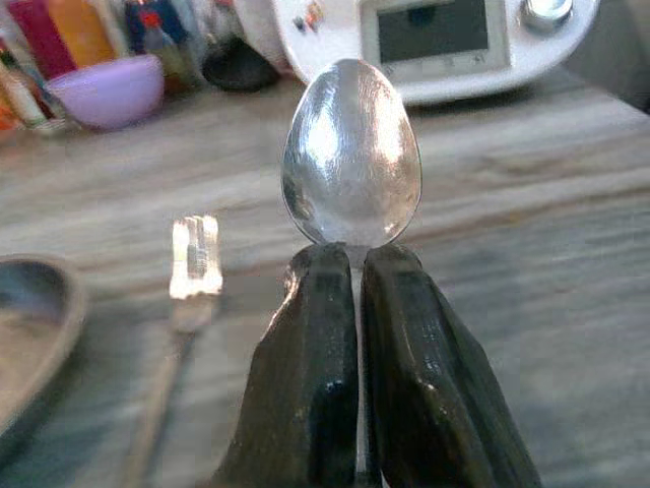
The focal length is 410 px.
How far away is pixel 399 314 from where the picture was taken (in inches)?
2.68

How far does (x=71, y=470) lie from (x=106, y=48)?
0.60 meters

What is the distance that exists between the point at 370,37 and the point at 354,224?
0.29 metres

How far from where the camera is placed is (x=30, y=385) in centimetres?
14.1

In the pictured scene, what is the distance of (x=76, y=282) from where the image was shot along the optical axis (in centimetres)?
18.7

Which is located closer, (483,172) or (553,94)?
(483,172)

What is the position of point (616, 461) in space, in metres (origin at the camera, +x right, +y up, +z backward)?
(0.082, -0.063, -0.116)

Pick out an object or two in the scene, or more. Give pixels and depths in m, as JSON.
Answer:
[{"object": "spoon", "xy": [351, 154], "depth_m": 0.119}]

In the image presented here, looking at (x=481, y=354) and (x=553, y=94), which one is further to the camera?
(x=553, y=94)

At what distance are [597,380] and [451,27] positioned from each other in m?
0.30

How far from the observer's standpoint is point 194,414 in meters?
0.15

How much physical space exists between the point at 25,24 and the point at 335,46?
1.553 ft

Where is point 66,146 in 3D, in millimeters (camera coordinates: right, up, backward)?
(-310, 110, -492)

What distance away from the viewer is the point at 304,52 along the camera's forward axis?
37.0 cm

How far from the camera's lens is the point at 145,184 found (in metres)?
0.35

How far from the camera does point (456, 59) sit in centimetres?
33.3

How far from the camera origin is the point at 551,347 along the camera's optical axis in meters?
0.15

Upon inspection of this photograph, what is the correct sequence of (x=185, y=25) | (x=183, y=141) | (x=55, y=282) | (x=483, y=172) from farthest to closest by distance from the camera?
(x=185, y=25) > (x=183, y=141) > (x=483, y=172) > (x=55, y=282)
